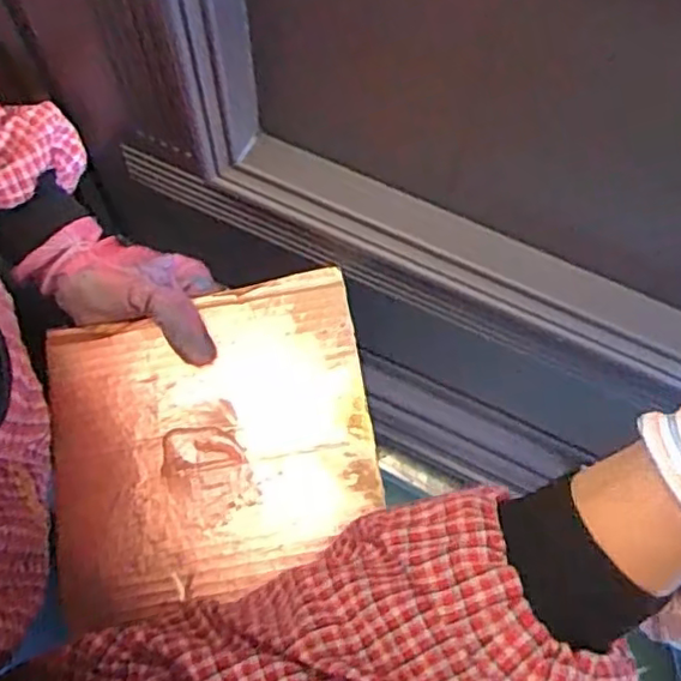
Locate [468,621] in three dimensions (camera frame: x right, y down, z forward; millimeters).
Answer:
(45, 100, 258)

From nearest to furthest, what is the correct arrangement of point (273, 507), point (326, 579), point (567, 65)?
point (326, 579) < point (567, 65) < point (273, 507)

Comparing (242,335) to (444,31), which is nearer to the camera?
(444,31)

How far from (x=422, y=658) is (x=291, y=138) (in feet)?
0.87

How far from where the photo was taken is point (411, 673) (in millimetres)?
273

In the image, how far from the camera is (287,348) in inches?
16.65

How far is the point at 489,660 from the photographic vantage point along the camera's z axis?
0.25 meters

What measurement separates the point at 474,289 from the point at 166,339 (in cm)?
17.4

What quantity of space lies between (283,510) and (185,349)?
10.4 centimetres

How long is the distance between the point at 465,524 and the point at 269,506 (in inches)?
5.68

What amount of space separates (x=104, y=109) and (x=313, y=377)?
0.681 feet

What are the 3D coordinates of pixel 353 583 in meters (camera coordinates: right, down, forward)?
(0.005, 0.099, 0.296)

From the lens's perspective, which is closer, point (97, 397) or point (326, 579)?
point (326, 579)

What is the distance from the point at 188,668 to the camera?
27.3 cm

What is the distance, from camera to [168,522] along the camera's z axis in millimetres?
392

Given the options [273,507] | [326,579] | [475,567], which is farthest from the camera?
[273,507]

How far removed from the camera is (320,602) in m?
0.30

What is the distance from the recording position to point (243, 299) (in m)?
0.43

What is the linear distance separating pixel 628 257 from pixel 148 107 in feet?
0.96

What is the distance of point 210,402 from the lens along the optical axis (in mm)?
410

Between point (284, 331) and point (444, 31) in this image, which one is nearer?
point (444, 31)

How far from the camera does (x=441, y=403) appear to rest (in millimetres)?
535

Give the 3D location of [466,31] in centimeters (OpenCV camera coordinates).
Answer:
(6.3, -15.3, 35.8)
